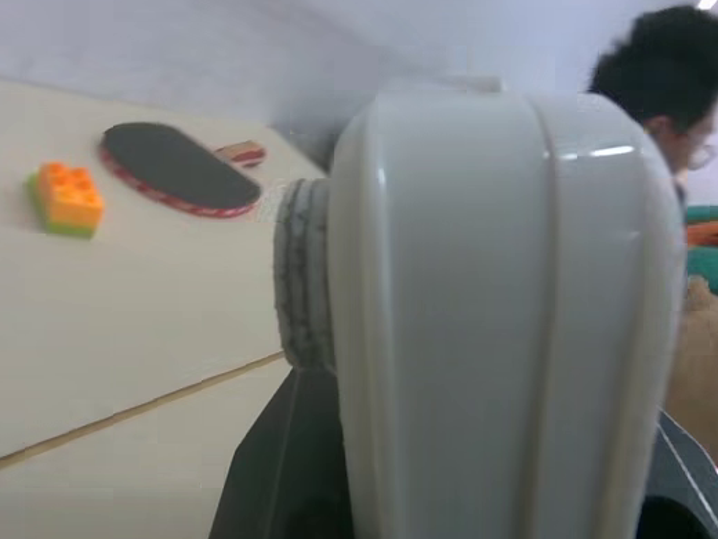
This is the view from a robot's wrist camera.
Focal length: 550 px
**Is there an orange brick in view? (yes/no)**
yes

